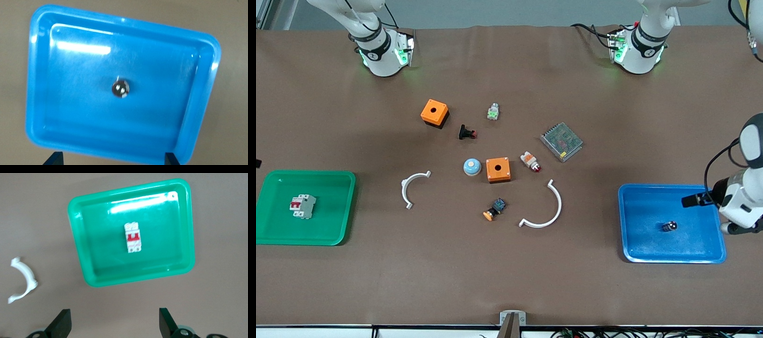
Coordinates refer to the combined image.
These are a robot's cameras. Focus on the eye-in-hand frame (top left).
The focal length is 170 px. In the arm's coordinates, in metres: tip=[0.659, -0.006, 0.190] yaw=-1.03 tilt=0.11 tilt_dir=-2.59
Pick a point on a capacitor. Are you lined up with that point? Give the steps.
Capacitor: at (120, 88)
Going straight down, the gripper lands at: (119, 109)
Offset right in the image ≈ 0.005 m
Offset up in the image ≈ 0.051 m
Image right, in the arm's axes = (cos(yaw), sin(yaw)) = (cos(-1.03), sin(-1.03)) = (0.515, -0.857)
Image up, in the arm's axes = (-sin(yaw), cos(yaw)) = (0.857, 0.515)
Move = offset right × image right + offset up × image up = 0.005 × (0.515, -0.857) + 0.051 × (0.857, 0.515) = (0.046, 0.022) m
Target = tip + move = (0.659, -0.006) + (0.046, 0.022) = (0.705, 0.016) m
Length of the move = √(0.046² + 0.022²) = 0.051 m
Lined up (within 0.02 m)? 0.051 ≥ 0.02, so no
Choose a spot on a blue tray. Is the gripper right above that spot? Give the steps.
Blue tray: at (190, 135)
Going straight down, the gripper lands at: (119, 109)
Offset right in the image ≈ 0.139 m
Offset up in the image ≈ -0.050 m
Image right, in the arm's axes = (cos(yaw), sin(yaw)) = (cos(-1.03), sin(-1.03)) = (0.515, -0.857)
Image up, in the arm's axes = (-sin(yaw), cos(yaw)) = (0.857, 0.515)
Move = offset right × image right + offset up × image up = 0.139 × (0.515, -0.857) + (-0.050) × (0.857, 0.515) = (0.029, -0.145) m
Target = tip + move = (0.659, -0.006) + (0.029, -0.145) = (0.688, -0.151) m
Length of the move = √(0.029² + (-0.145)²) = 0.148 m
Lined up (within 0.02 m)? 0.148 ≥ 0.02, so no
